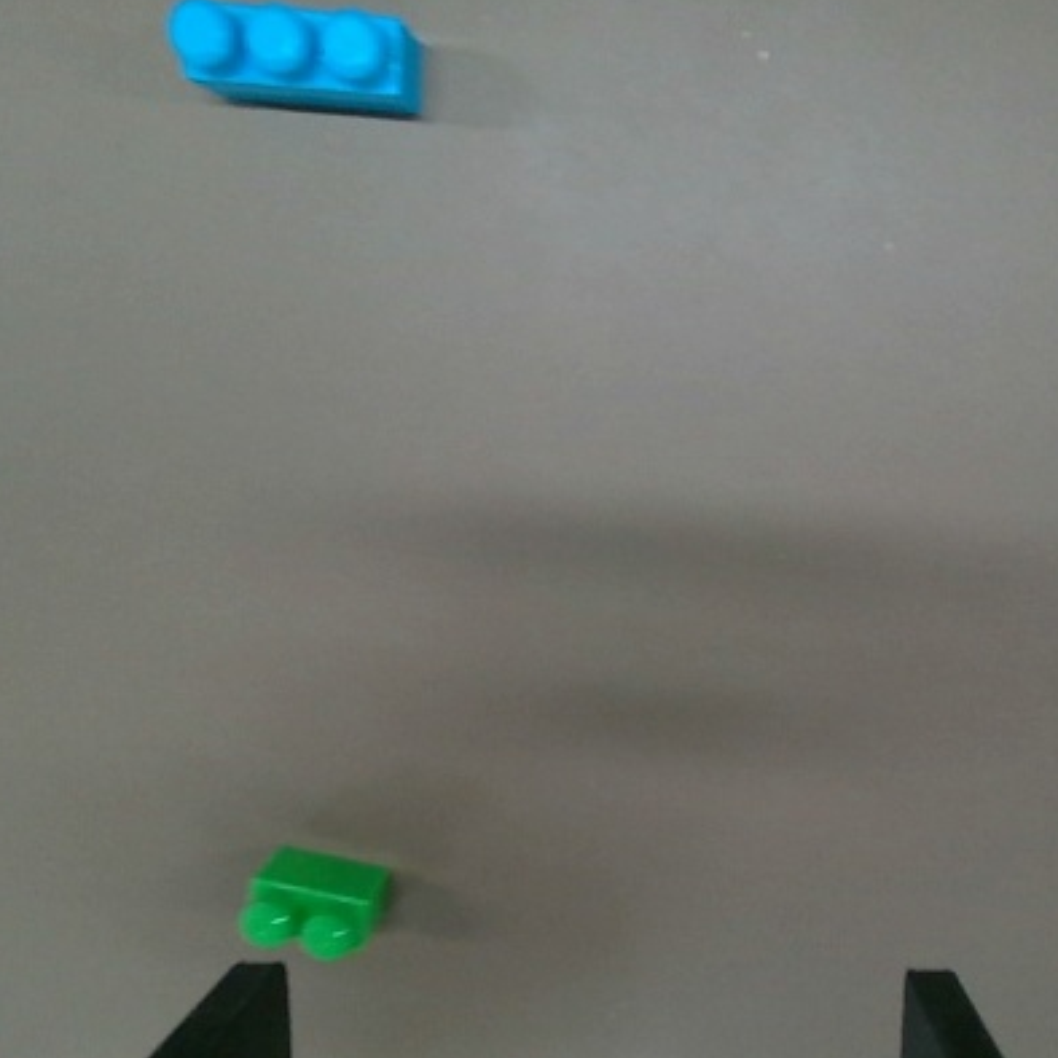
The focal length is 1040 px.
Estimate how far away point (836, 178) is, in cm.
48.6
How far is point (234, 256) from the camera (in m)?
0.501
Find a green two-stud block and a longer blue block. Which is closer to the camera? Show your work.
Green two-stud block: pixel (310, 895), depth ≈ 54.4 cm
Longer blue block: pixel (277, 55), depth ≈ 43.1 cm
Compare the depths: 43.1 < 54.4
Closer to the camera: longer blue block
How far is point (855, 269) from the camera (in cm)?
49.6
